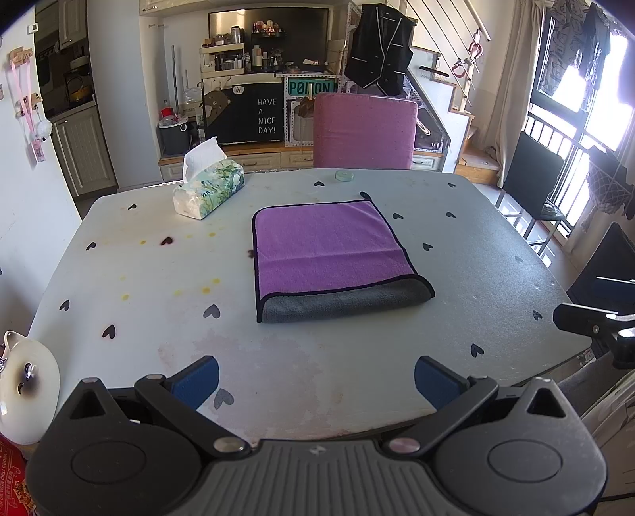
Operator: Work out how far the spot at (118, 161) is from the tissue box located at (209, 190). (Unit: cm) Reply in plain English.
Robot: The actual distance between the spot at (118, 161) and the tissue box located at (209, 190) is close to 202 centimetres.
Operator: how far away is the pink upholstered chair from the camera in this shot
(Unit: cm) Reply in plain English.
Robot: Measured from the camera, the pink upholstered chair is 183 centimetres away.
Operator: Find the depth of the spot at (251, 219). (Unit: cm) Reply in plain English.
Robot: The distance from the camera to the spot at (251, 219) comes out to 62 centimetres.
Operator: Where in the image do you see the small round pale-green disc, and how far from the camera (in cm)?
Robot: (344, 174), 76 centimetres
